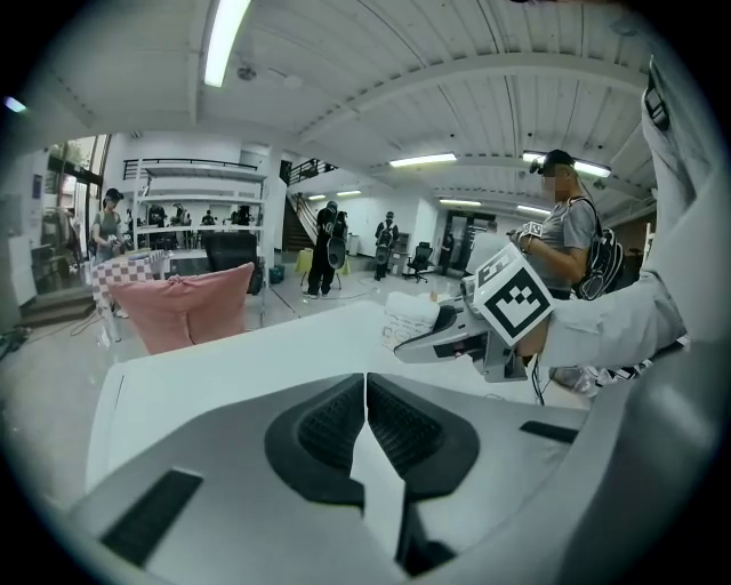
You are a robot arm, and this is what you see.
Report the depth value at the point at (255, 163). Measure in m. It's 6.627 m away.
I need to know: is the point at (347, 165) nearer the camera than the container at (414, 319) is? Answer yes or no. No.
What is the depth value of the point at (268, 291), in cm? About 273.5 cm.
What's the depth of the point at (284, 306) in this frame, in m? 2.341 m, roughly.
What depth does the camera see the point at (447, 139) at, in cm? Approximately 230.7 cm.
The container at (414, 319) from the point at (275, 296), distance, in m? Roughly 2.823 m.
